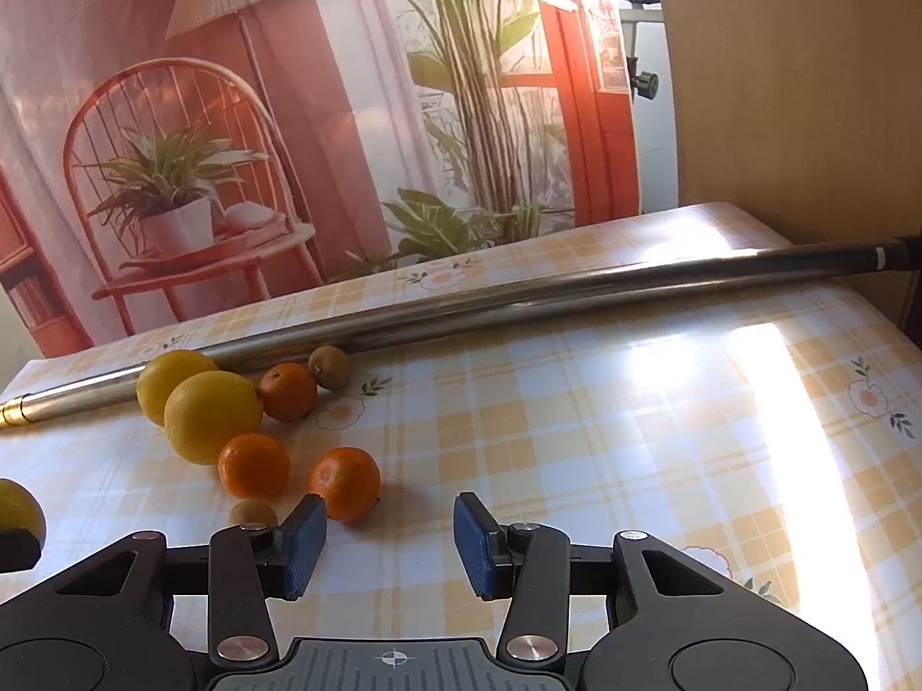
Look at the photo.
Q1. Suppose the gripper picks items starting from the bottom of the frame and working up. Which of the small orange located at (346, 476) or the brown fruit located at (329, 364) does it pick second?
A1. the brown fruit

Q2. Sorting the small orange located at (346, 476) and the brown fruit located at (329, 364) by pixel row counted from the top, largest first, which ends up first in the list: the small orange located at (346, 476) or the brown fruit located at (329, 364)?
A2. the small orange

